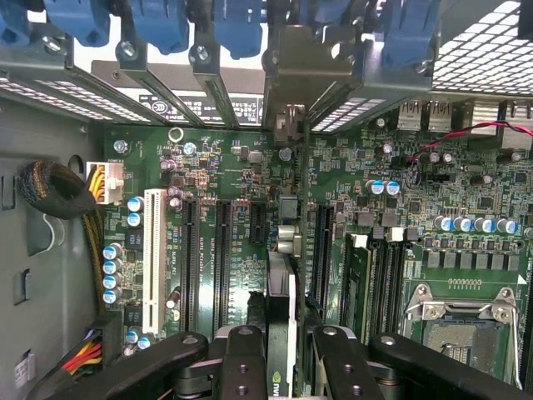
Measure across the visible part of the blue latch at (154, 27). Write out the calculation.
Real span ≈ 1.3 cm
Opposite edges: (135, 27), (188, 27)
Span in the image = 188 - 135 = 53 px
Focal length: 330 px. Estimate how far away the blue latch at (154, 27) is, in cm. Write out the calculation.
Distance from the camera = focal length × real span / span in the image = 330 × 1.3 / 53 = 8.1 cm
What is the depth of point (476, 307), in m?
0.21
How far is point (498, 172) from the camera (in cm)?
20.5
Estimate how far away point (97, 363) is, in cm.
18.2
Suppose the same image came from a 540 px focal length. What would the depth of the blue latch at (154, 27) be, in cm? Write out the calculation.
Distance from the camera = focal length × real span / span in the image = 540 × 1.3 / 53 = 13.2 cm
